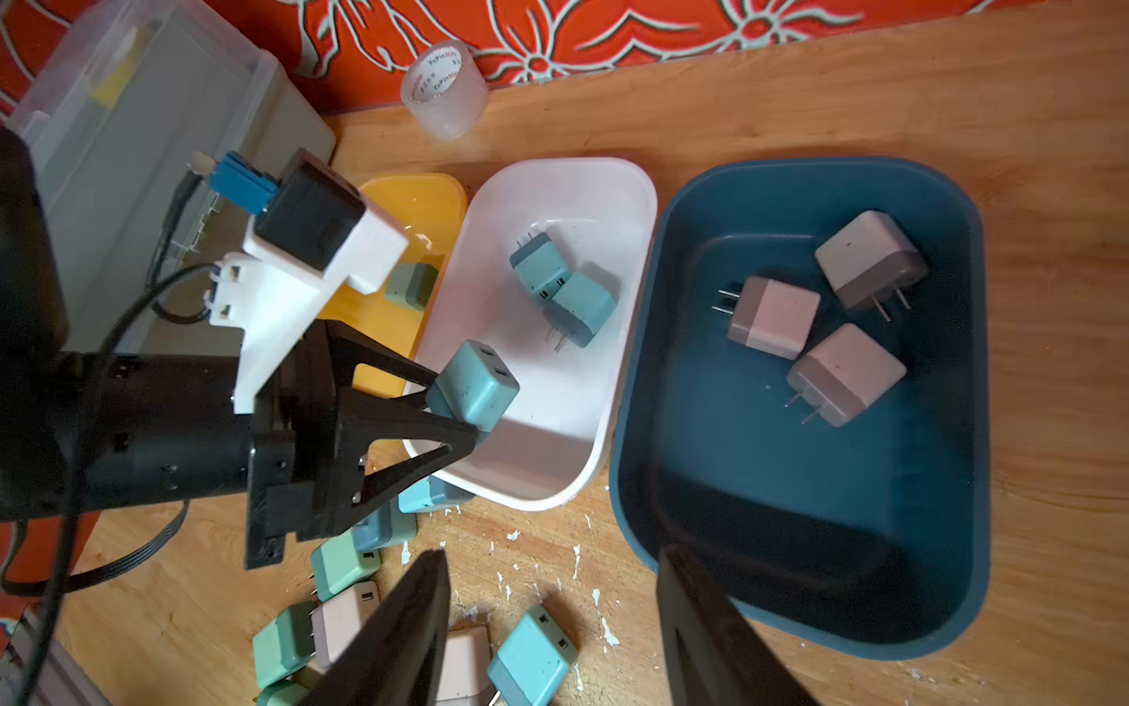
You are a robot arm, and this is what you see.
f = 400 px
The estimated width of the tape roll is 0.092 m.
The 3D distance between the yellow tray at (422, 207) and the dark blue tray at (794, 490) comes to 0.409 m.
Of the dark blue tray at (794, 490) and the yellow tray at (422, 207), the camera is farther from the yellow tray.
